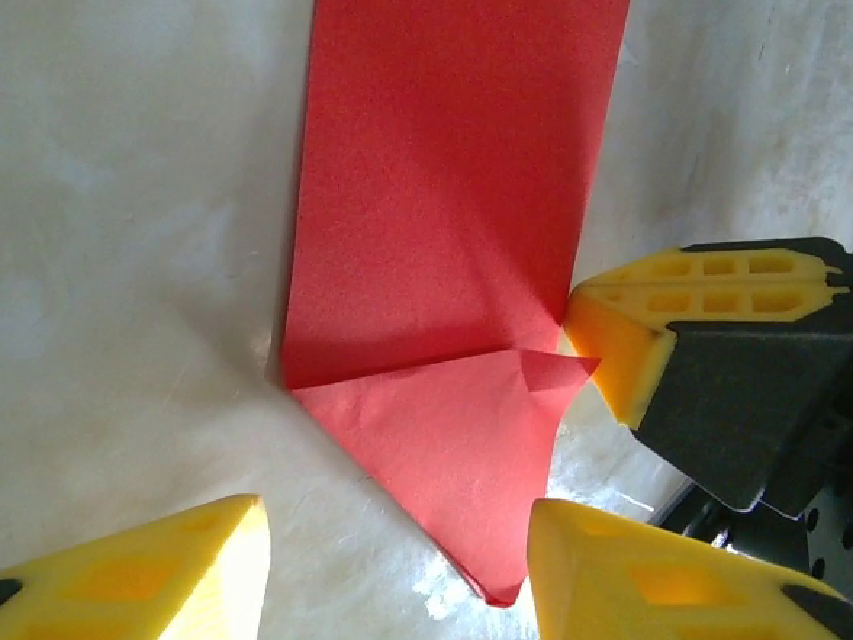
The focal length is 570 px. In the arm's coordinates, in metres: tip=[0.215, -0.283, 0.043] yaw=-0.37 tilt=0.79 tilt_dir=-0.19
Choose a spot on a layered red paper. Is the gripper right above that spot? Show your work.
Layered red paper: at (463, 79)
Spot straight below the gripper: (291, 452)
Offset right in the picture ≈ 0.045 m
Offset up in the picture ≈ 0.071 m
Picture right, in the arm's axes = (cos(yaw), sin(yaw)) = (cos(-0.37), sin(-0.37)) = (0.932, -0.362)
Picture up, in the arm's axes = (-sin(yaw), cos(yaw)) = (0.362, 0.932)
Move = offset right × picture right + offset up × picture up = 0.045 × (0.932, -0.362) + 0.071 × (0.362, 0.932) = (0.068, 0.050) m
Goal = tip + move = (0.215, -0.283) + (0.068, 0.050) = (0.283, -0.233) m
Length of the move = √(0.068² + 0.050²) = 0.084 m
Lined up (within 0.02 m)? 0.084 ≥ 0.02, so no
